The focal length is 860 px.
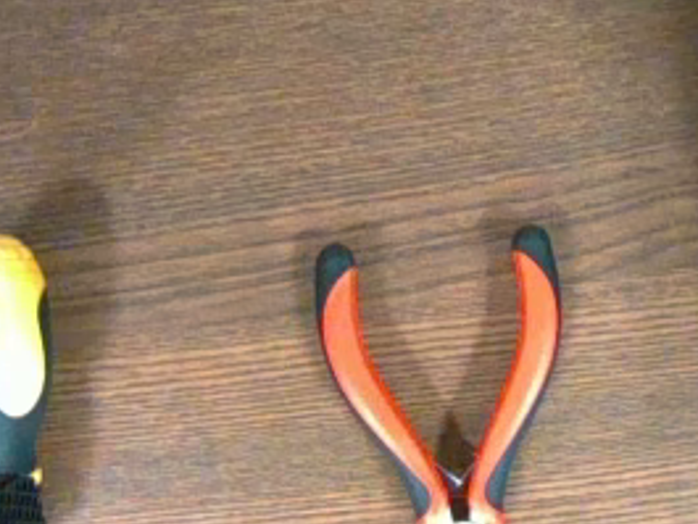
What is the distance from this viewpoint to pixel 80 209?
10.33 inches

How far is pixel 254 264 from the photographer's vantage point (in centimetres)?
25.5

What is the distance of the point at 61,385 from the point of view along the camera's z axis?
256 millimetres

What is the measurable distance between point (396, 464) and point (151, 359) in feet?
0.25

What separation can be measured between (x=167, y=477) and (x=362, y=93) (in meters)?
0.12

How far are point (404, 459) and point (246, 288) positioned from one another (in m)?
0.07

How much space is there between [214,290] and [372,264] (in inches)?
1.82

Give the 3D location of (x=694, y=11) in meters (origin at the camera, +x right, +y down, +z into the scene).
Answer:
(0.108, -0.078, 0.252)

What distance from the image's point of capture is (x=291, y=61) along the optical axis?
0.26 metres

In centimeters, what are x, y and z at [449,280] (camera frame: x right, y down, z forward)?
(3.0, 0.5, 24.9)

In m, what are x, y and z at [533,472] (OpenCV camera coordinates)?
(0.052, 0.059, 0.241)

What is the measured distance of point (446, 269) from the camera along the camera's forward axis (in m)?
0.25

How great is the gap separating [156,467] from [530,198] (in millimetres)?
131

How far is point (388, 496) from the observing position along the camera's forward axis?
244mm

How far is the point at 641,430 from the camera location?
0.24 meters

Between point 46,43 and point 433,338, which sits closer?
point 433,338

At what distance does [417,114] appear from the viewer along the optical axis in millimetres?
256

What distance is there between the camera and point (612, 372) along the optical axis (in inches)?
9.51

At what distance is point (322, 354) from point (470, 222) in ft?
0.19
